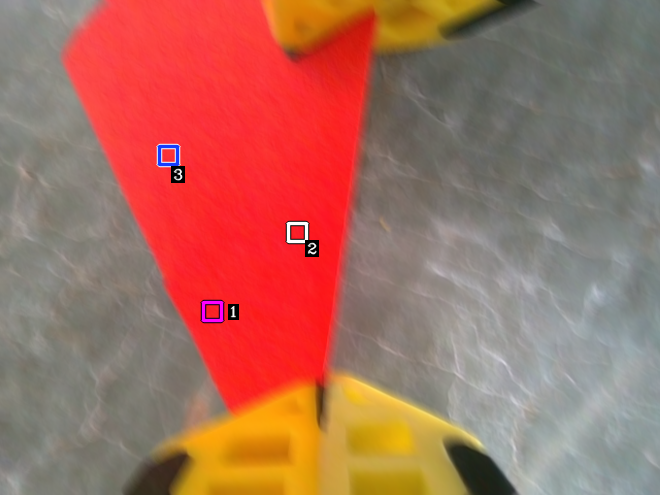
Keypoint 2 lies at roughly 4.7 inches from the camera.
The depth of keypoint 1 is 4.8 inches.
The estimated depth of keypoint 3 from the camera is 5.2 inches.
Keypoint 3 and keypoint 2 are 2.0 inches apart.
